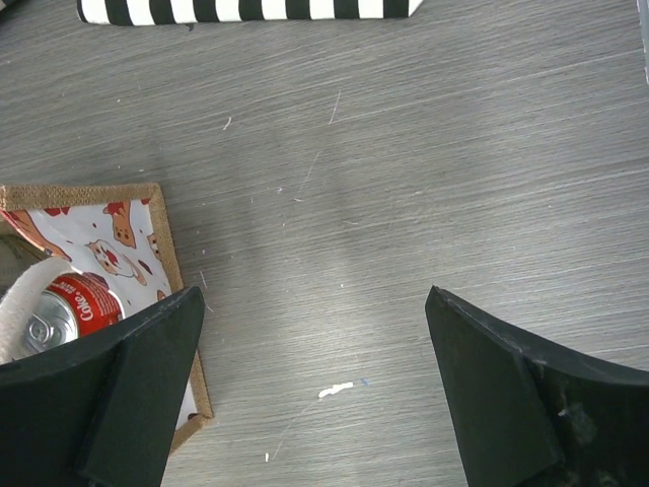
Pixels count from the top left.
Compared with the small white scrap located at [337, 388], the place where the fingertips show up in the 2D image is higher.
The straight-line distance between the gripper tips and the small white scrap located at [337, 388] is 223 millimeters.
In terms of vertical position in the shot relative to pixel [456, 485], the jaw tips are further up.
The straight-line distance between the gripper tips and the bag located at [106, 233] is 181 millimeters.
